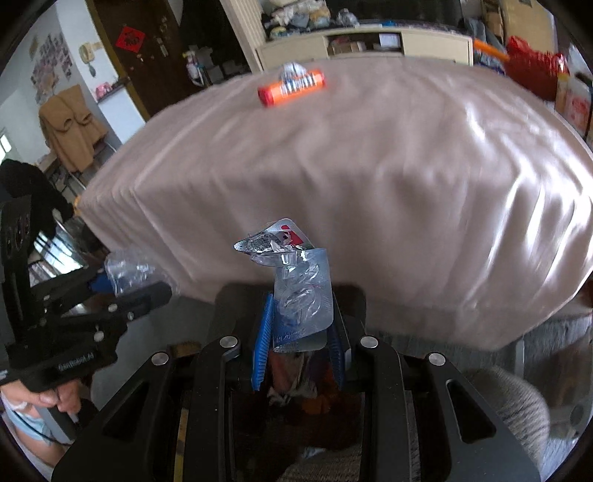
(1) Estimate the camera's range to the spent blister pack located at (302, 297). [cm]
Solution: 10.7 centimetres
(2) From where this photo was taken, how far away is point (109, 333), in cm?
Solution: 9.1 centimetres
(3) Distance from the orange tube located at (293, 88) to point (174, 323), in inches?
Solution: 23.9 inches
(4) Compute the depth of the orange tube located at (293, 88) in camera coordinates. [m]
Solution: 0.258 metres
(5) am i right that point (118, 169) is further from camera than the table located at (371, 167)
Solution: yes
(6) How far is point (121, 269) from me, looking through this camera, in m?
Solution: 0.115 metres
